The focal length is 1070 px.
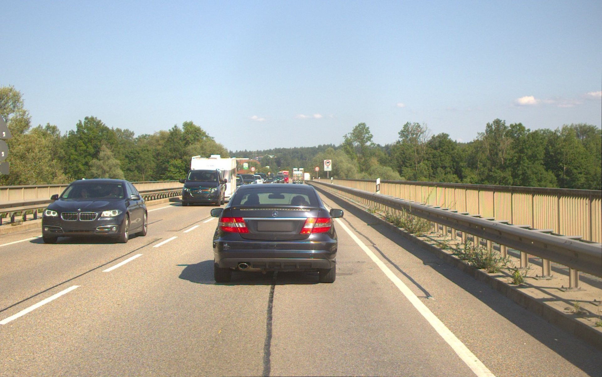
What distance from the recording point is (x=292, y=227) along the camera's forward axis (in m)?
13.7

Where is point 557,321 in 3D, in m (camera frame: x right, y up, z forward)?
(2.59, -1.36, 10.77)

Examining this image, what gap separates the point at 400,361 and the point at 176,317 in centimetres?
371

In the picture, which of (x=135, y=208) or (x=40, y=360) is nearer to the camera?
(x=40, y=360)

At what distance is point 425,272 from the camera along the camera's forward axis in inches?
688

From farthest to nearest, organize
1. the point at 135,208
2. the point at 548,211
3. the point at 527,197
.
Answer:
the point at 135,208
the point at 527,197
the point at 548,211

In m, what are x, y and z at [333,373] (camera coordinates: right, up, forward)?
(0.27, -1.47, 8.46)

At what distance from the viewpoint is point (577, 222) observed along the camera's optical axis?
1674 cm

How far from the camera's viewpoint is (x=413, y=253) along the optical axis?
21.5 m

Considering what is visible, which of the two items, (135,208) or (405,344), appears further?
(135,208)

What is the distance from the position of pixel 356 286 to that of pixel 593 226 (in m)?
3.63

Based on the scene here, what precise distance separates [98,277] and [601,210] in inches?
300

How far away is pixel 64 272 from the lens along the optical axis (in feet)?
58.1

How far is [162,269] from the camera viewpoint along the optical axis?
1822 centimetres

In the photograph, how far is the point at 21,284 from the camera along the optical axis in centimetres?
1578

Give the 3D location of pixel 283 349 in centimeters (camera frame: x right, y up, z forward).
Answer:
(-14, -148, 977)

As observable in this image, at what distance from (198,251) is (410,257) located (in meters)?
4.68

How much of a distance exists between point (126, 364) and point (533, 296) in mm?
5541

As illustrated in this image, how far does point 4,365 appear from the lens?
889cm

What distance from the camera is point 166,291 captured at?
48.4 feet

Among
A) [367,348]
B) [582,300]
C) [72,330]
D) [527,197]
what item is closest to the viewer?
[367,348]

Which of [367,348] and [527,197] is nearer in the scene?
[367,348]

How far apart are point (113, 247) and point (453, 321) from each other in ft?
44.4
